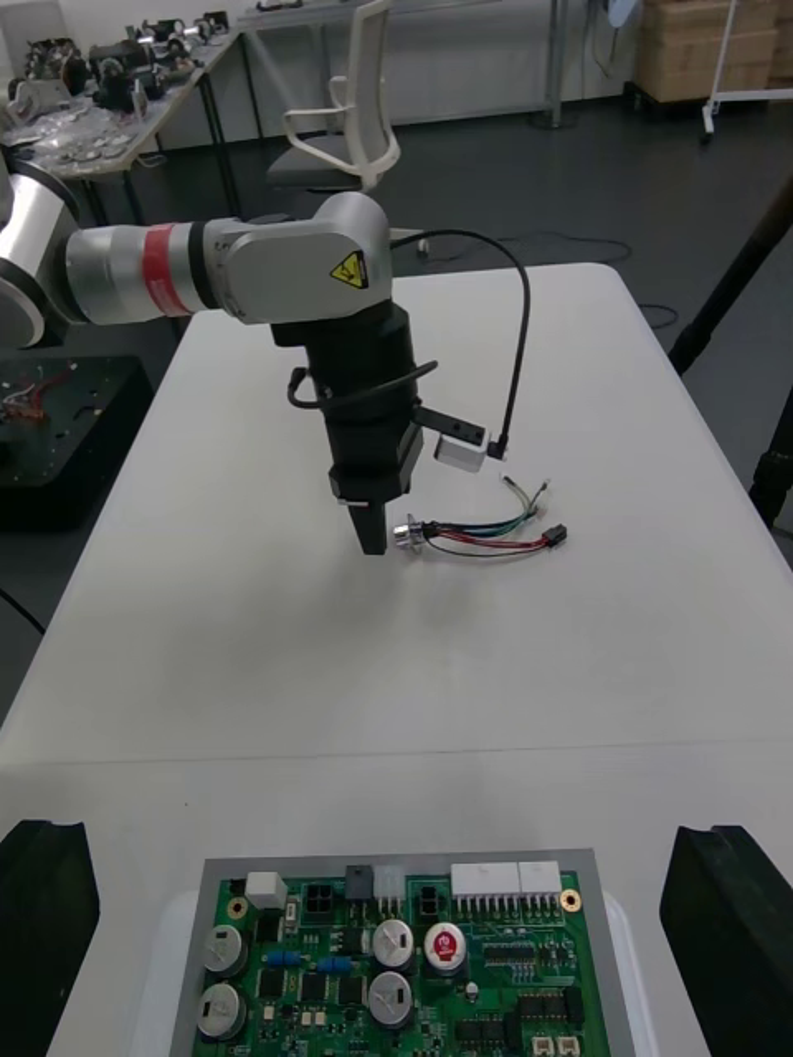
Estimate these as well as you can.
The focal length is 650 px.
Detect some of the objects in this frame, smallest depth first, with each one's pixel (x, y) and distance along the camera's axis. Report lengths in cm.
1. black metal part: [727, 909]; 8.1 cm
2. green circuit board: [527, 983]; 27.5 cm
3. black metal part: [375, 443]; 52.6 cm
4. black metal part: [471, 433]; 53.7 cm
5. motor with colored wires: [481, 540]; 66.3 cm
6. black metal part: [752, 241]; 98.9 cm
7. black metal part: [53, 468]; 178.6 cm
8. black metal part: [136, 208]; 216.2 cm
9. white office chair: [356, 161]; 252.5 cm
10. black metal part: [205, 85]; 330.7 cm
11. black metal part: [91, 190]; 367.6 cm
12. cardboard box: [669, 55]; 384.1 cm
13. cardboard box: [661, 85]; 395.2 cm

